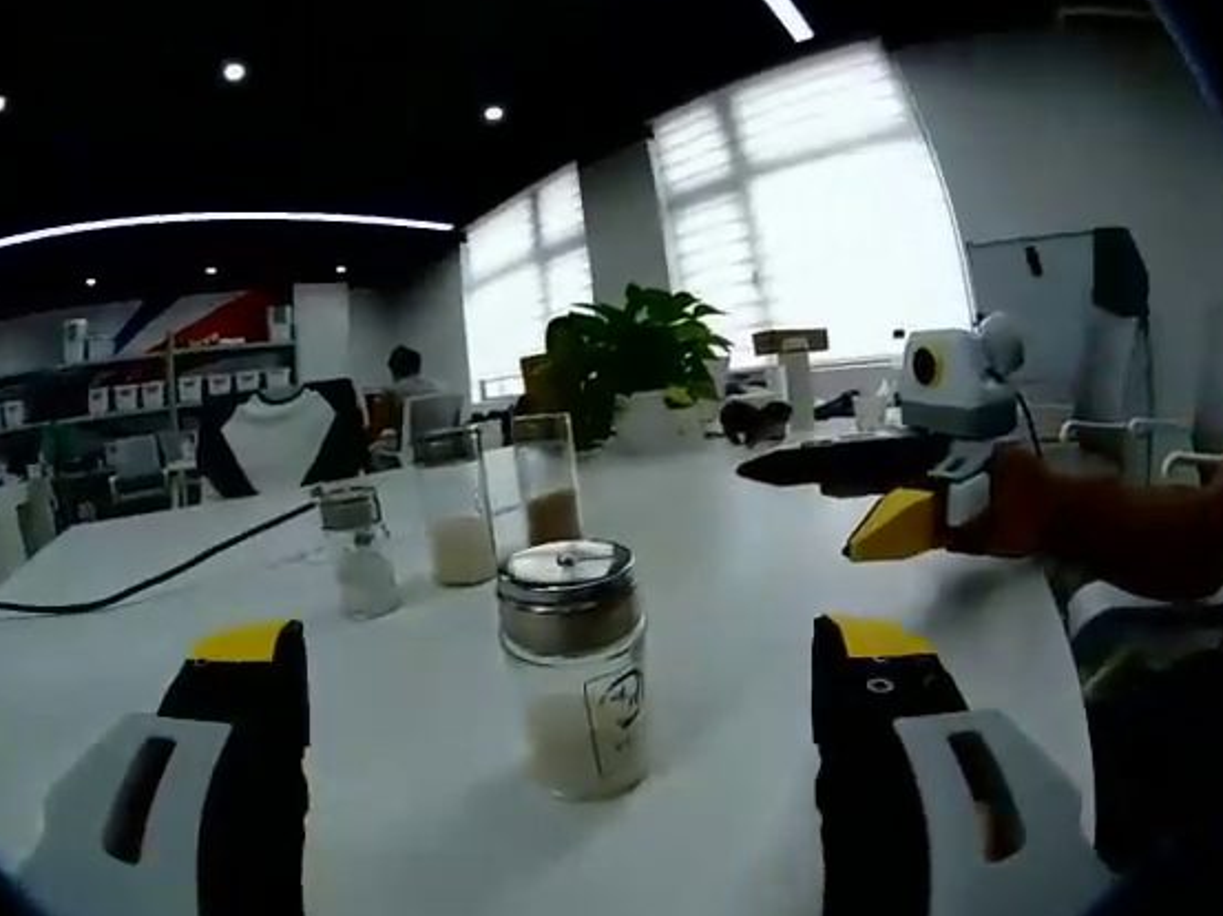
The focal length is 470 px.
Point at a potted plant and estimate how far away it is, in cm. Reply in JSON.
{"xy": [629, 363], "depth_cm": 96.2}
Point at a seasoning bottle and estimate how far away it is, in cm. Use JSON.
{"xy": [571, 611], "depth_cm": 11.7}
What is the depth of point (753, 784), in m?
0.114
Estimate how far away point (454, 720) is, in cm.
17.3
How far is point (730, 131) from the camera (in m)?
2.228
